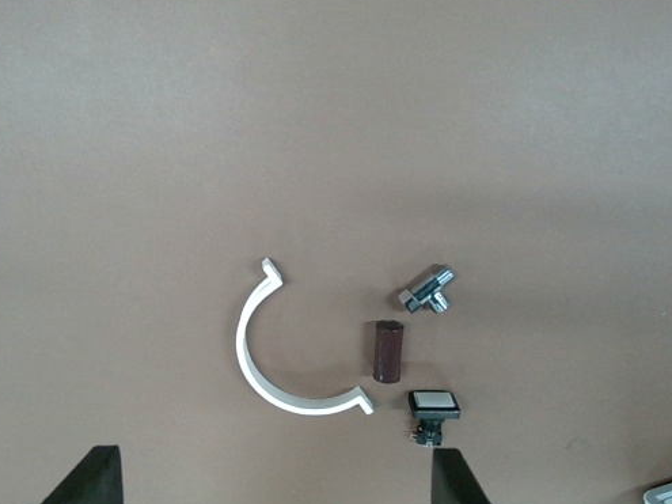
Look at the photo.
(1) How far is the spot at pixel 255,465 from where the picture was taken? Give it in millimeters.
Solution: 589 mm, roughly.
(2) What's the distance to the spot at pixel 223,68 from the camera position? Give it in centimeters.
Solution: Looks like 50 cm.
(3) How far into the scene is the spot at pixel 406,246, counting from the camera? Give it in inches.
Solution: I'd estimate 22 in.
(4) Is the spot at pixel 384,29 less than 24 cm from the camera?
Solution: no
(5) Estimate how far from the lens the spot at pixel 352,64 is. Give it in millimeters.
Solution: Approximately 505 mm.
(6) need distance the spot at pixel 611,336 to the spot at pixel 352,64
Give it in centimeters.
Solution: Straight line: 40 cm.
